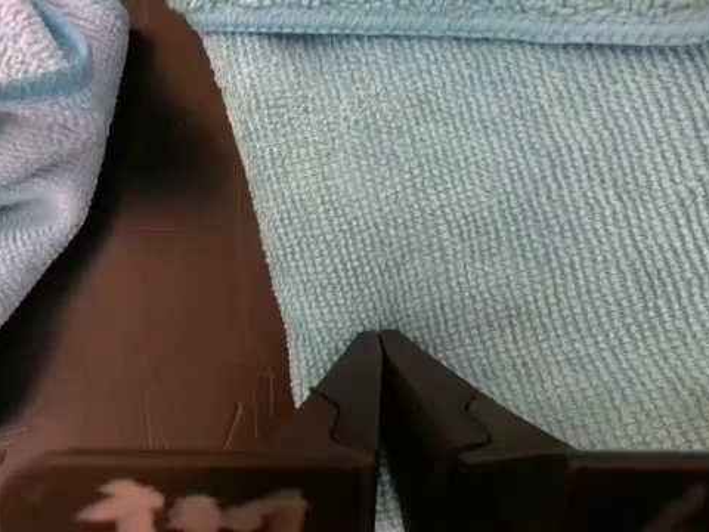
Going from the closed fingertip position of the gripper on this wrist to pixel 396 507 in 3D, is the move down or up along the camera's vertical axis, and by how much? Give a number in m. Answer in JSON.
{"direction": "down", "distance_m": 0.028}

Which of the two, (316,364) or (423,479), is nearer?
(423,479)

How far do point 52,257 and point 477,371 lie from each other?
0.104m

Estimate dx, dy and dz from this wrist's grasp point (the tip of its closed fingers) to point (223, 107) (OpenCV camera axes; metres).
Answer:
(-0.036, -0.057, 0.003)

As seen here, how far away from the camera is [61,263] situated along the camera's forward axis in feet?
0.385

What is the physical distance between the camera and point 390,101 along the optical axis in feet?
0.345

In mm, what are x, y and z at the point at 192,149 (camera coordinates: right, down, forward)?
(-39, -28, 113)

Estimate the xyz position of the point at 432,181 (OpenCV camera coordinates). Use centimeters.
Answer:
(1.7, -1.8, 10.4)

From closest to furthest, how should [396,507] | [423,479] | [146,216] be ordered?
[423,479], [396,507], [146,216]

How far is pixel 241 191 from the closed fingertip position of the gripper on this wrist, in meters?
0.048

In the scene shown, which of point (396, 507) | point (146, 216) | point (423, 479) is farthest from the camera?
point (146, 216)

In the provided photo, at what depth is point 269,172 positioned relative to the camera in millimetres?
108

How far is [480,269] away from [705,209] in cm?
4.4

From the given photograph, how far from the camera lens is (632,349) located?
9.8 cm

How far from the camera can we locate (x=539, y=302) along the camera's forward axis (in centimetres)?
10.1

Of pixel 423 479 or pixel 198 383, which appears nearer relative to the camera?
pixel 423 479

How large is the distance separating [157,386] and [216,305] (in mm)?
24

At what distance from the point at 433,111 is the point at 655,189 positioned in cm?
4.7

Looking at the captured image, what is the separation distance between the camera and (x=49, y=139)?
0.341 feet

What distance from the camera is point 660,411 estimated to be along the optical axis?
3.81 inches

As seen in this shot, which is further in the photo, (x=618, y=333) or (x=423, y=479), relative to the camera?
(x=618, y=333)

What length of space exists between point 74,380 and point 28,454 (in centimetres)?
2.3

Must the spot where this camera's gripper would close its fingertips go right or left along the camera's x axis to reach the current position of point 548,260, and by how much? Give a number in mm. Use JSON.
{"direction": "right", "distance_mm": 35}

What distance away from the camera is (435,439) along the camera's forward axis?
0.213 ft

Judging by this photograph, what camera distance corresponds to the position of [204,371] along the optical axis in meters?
0.109

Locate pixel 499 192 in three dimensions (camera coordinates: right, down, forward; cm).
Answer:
(3.0, -1.5, 10.2)

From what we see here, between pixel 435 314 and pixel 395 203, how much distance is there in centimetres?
2.6
